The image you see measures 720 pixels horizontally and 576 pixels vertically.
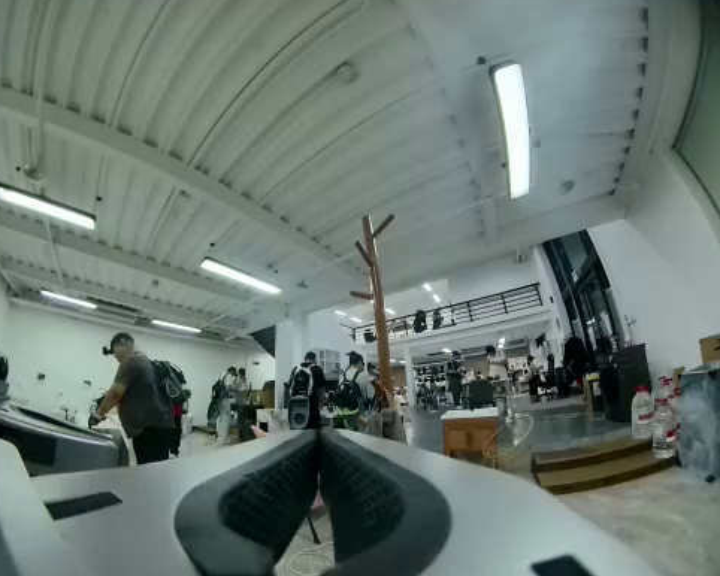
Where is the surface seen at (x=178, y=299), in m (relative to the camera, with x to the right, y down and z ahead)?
(-3.828, 0.146, 3.869)

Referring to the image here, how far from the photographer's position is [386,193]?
2.407 m

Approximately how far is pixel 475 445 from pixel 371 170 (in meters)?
3.187

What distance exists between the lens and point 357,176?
2.168 metres

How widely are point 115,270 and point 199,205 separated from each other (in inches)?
101.86

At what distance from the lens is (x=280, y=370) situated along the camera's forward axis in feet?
15.599

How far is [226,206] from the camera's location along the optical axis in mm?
1957

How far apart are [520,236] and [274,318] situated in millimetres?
4855

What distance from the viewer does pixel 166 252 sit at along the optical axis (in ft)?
8.477

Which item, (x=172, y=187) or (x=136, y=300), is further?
(x=136, y=300)

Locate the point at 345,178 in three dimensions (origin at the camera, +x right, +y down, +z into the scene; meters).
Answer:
(-0.114, -1.084, 2.157)

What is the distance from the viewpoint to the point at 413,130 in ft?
5.823

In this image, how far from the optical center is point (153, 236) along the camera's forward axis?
88.17 inches

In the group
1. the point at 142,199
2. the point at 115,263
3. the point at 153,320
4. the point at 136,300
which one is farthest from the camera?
the point at 153,320

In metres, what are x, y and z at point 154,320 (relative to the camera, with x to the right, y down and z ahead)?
(-4.847, 0.646, 4.005)

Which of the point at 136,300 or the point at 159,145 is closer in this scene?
the point at 159,145

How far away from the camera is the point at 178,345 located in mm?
4334

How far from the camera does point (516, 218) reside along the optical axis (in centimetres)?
295.0

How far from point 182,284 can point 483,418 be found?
4.738m

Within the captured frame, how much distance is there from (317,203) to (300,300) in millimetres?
2724

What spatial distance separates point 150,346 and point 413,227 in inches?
238.42

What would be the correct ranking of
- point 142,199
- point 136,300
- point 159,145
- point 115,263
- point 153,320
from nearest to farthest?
point 159,145 < point 142,199 < point 115,263 < point 136,300 < point 153,320

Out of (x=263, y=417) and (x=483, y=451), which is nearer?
(x=483, y=451)
